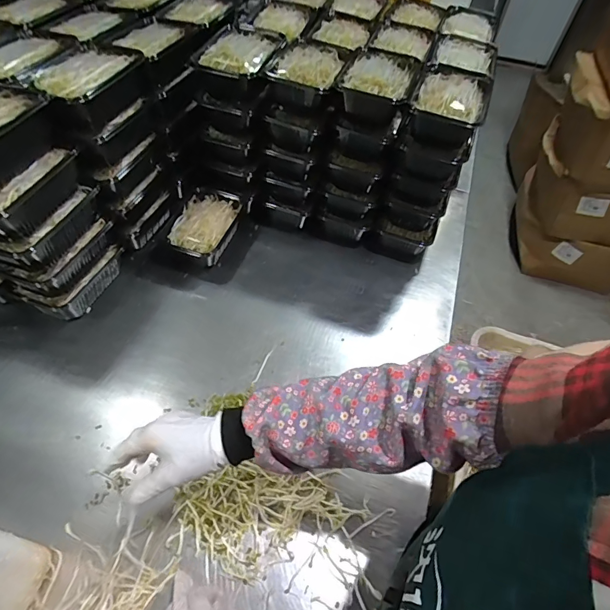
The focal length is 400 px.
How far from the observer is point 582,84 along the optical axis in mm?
1556

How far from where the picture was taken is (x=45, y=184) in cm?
54.9

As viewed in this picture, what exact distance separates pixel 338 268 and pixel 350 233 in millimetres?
82

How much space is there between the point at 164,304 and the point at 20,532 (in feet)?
1.282

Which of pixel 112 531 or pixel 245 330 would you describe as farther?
pixel 245 330

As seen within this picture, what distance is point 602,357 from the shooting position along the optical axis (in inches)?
10.47

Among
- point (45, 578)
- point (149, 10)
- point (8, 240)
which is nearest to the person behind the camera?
point (45, 578)

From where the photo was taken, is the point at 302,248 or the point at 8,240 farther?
the point at 302,248

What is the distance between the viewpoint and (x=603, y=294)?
1938 mm

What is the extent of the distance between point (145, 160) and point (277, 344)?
42.7 centimetres

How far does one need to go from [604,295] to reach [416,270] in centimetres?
162.9

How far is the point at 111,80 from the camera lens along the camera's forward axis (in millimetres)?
609

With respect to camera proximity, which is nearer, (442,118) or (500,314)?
(442,118)

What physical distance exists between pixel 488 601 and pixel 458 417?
124 mm

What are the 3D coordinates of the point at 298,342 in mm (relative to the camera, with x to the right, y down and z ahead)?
(-12, 66, 714)

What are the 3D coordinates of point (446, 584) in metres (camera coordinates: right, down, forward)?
(0.099, 0.195, 0.280)

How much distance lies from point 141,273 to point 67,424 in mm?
305

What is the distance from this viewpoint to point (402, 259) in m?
0.853

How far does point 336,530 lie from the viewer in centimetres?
52.5

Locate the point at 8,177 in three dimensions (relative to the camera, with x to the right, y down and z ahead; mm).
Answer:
(-390, -168, 526)

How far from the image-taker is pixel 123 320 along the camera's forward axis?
718 mm

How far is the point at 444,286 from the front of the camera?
0.836 meters

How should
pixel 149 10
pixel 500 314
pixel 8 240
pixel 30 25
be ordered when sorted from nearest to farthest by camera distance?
pixel 8 240 < pixel 30 25 < pixel 149 10 < pixel 500 314
